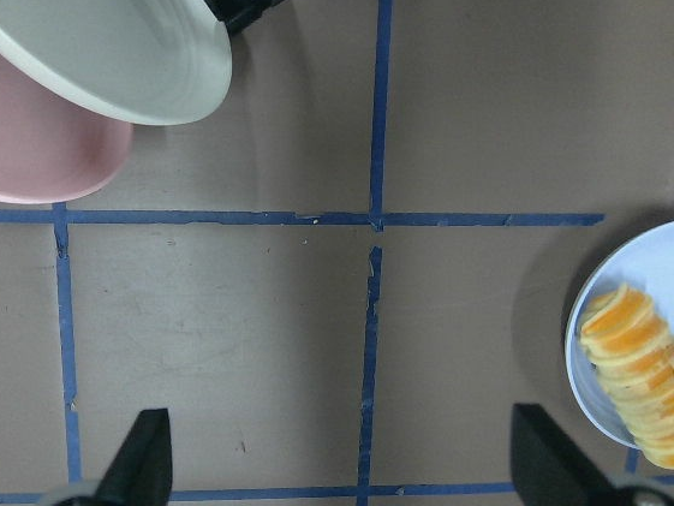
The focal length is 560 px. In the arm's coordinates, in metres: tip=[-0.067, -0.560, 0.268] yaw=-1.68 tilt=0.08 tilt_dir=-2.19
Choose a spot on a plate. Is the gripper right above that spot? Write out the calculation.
Plate: at (95, 12)
Spot straight below the gripper: (285, 239)
Gap right in the picture ~ -0.107 m
Gap up in the picture ~ 0.149 m
Picture right, in the arm's axes = (cos(yaw), sin(yaw)) = (cos(-1.68), sin(-1.68)) = (-0.109, -0.994)
Picture up, in the arm's axes = (-sin(yaw), cos(yaw)) = (0.994, -0.109)
Move = gap right * picture right + gap up * picture up = -0.107 * (-0.109, -0.994) + 0.149 * (0.994, -0.109) = (0.160, 0.090) m
New position = tip + move = (-0.067, -0.560) + (0.160, 0.090) = (0.093, -0.470) m
Distance to move = sqrt(0.160**2 + 0.090**2) = 0.184 m
Lined up (within 0.02 m)? 0.184 >= 0.02, so no
